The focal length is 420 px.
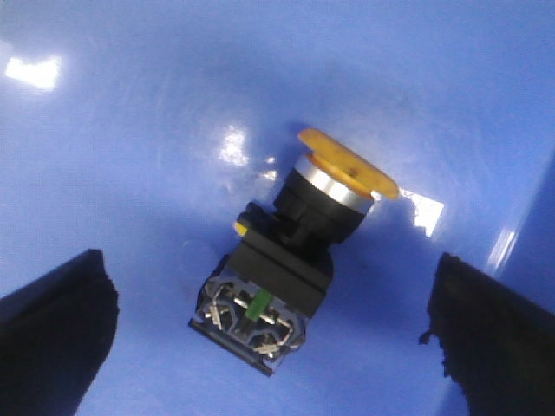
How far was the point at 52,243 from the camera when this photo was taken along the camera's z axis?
6.77 inches

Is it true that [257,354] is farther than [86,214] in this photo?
No

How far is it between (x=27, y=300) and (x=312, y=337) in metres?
0.120

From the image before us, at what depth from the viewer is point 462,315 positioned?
0.086 m

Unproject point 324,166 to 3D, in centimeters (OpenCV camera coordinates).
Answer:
(1.4, -0.7, 13.0)

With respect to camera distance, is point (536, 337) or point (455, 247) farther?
point (455, 247)

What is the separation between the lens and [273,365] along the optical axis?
15.1 centimetres

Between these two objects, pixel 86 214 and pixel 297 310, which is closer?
pixel 297 310

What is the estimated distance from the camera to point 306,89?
0.163 metres

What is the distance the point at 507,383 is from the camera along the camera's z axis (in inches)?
2.94

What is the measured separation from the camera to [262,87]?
0.540 ft

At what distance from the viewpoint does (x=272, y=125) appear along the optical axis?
165 millimetres

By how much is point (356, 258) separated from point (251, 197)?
1.87 inches

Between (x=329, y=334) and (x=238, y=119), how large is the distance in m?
0.093

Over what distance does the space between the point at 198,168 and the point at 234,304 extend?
57 mm

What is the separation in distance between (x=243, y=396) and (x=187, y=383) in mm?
23

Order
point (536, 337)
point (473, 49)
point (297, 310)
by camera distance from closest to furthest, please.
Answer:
point (536, 337) → point (297, 310) → point (473, 49)

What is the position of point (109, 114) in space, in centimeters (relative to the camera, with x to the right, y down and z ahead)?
(-6.5, -2.9, 16.5)

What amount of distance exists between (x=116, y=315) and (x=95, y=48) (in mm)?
111

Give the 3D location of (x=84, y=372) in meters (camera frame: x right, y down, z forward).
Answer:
(-0.038, 0.036, 0.084)

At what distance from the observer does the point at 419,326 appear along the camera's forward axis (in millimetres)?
167

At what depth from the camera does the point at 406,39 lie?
16.0 centimetres

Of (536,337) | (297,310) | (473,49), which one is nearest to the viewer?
(536,337)
